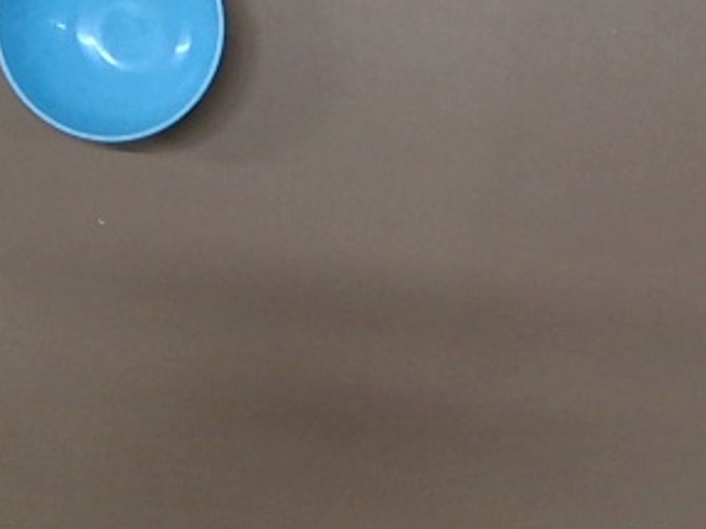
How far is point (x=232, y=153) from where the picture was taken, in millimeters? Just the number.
605
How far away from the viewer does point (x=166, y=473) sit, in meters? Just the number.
0.646
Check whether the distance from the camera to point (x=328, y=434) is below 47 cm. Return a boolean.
false
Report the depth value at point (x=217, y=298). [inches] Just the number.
24.5
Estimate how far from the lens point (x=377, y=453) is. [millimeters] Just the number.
632
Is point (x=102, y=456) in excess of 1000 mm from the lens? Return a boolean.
false
